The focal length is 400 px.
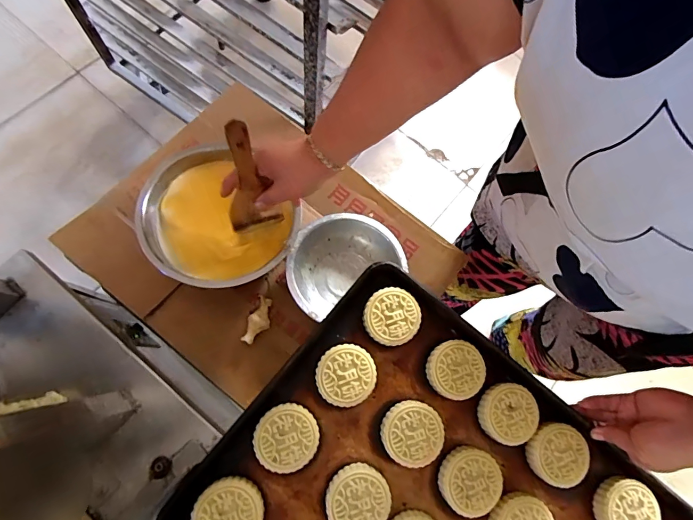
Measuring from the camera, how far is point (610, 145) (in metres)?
0.227

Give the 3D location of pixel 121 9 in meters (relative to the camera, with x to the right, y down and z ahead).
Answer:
(-0.546, -0.609, 0.999)

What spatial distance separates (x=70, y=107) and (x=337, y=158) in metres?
1.197

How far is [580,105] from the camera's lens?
0.764 feet

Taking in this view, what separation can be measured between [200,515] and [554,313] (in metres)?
0.603

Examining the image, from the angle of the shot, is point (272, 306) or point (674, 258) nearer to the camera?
point (674, 258)

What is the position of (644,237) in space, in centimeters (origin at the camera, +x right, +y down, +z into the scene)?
(18.4, -1.4, 23.9)

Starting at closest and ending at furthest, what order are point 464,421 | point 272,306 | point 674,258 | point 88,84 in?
point 674,258
point 464,421
point 272,306
point 88,84

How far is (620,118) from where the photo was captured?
21.6 centimetres

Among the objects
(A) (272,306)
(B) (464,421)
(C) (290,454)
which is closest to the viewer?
(C) (290,454)

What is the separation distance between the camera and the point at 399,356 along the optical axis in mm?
509

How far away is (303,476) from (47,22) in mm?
1670

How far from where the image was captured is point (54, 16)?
1381mm

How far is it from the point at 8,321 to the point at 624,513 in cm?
78.2

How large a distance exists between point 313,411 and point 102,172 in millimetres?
1135

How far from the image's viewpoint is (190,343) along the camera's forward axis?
24.09 inches

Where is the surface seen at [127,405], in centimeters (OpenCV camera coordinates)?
(-25.4, 17.0, 47.8)

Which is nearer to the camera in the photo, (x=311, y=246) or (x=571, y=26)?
(x=571, y=26)

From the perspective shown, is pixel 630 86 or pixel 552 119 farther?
pixel 552 119

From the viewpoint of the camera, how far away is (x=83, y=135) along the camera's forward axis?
125.7 cm

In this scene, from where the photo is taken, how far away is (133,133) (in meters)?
1.336

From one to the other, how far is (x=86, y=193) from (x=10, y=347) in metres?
0.839

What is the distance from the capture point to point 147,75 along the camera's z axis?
1.207 m
